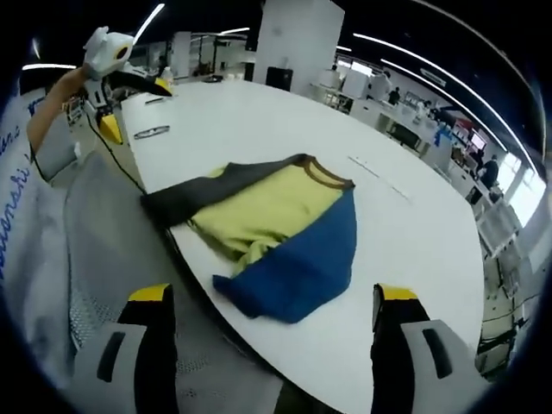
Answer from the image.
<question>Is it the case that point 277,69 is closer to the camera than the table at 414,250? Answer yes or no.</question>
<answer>No</answer>
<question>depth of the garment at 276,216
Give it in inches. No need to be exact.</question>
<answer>Around 13 inches</answer>
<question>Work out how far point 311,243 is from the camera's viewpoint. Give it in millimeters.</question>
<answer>Around 267 millimeters</answer>
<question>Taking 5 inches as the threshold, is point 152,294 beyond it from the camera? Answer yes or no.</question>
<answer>No</answer>
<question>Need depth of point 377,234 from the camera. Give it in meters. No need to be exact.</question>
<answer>Around 0.34 meters</answer>
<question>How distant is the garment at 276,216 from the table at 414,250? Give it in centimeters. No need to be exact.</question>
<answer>Around 33 centimeters</answer>
